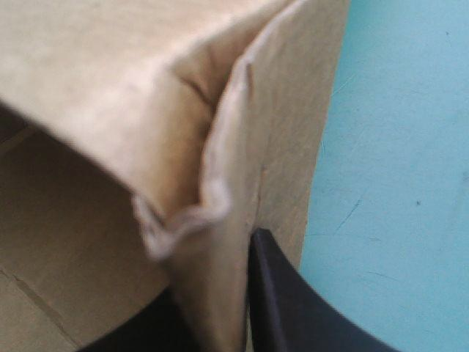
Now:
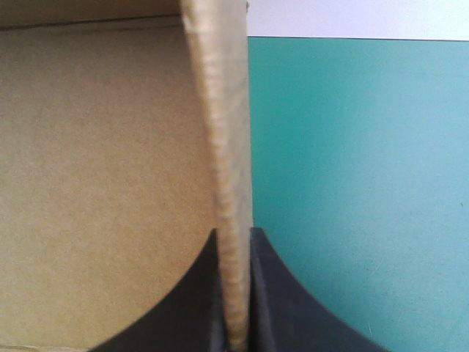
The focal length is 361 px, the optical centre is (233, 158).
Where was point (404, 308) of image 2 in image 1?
[383, 122]
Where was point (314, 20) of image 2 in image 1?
out of view
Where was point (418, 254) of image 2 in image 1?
[408, 71]
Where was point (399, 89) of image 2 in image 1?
out of view
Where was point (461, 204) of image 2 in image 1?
[464, 27]
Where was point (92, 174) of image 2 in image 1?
out of view
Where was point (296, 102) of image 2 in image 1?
out of view
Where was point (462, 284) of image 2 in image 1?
[462, 98]
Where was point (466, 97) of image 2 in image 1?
out of view
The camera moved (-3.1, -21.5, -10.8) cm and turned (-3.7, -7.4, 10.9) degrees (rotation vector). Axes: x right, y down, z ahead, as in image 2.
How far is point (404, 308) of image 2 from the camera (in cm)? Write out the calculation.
In image 1: (383, 122)
Lens distortion: small
Without the rotation = (383, 122) rotated by (3.7, 7.4, -10.9) degrees = (430, 61)
Parallax in y = 61 − 308 = -247 px
Pixels from centre = 61 − 158 = -97 px
Depth = (focal length × move down − pixels from centre × move ahead) / parallax = (361 × (-21.5) − (-97) × (-10.8)) / (-247) = (-7761.5 − 1047.6) / (-247) = -8809.1 / (-247) = 35.7 cm
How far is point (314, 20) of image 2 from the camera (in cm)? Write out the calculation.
In image 1: out of view, so can't triangulate
Depth ≈ 57.7 cm
